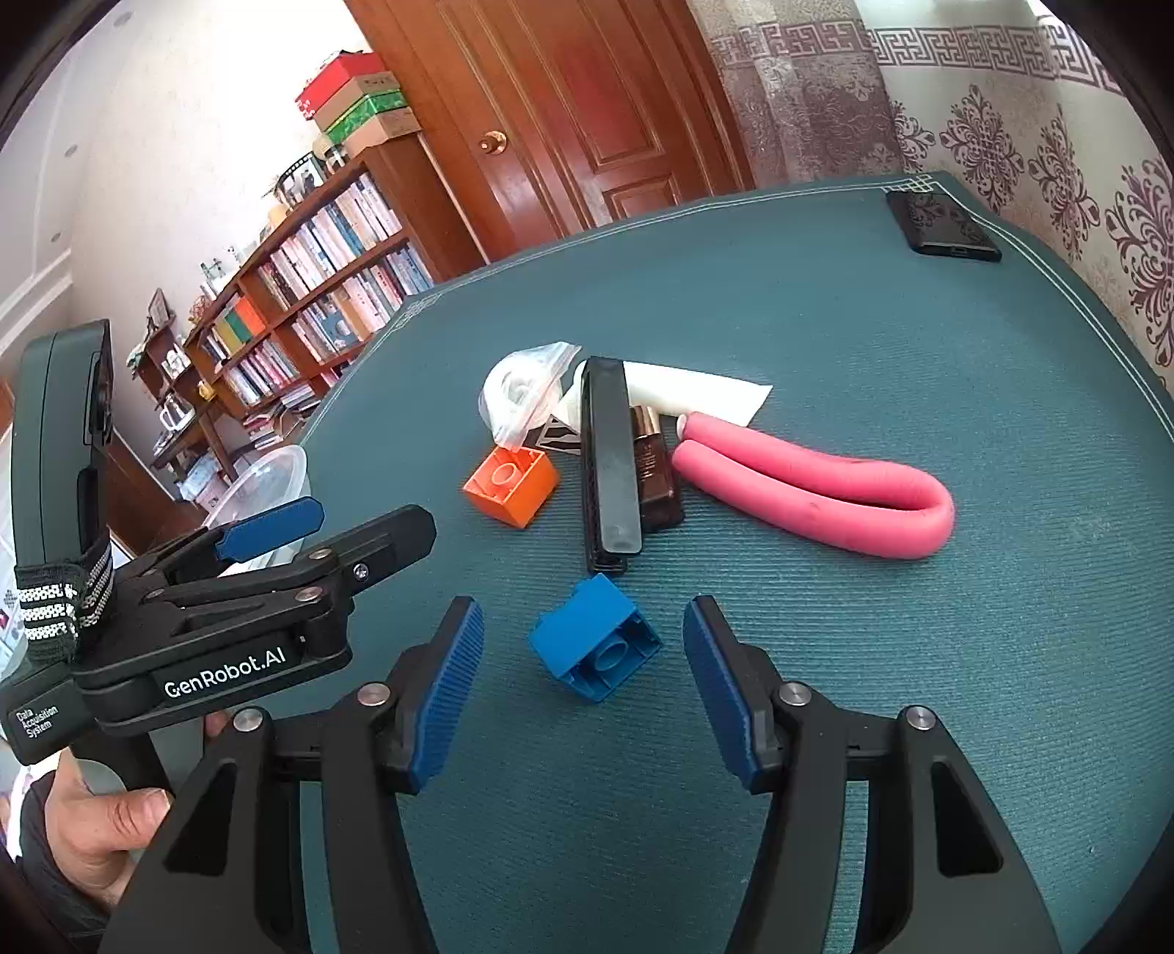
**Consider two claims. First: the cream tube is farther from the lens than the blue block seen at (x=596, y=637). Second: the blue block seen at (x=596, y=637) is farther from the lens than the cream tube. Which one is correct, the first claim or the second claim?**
the first claim

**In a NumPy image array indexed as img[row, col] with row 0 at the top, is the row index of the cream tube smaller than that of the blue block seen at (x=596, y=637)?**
yes

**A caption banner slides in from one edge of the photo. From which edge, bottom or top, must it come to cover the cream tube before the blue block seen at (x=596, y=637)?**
top

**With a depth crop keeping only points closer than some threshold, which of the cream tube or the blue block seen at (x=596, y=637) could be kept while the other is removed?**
the blue block

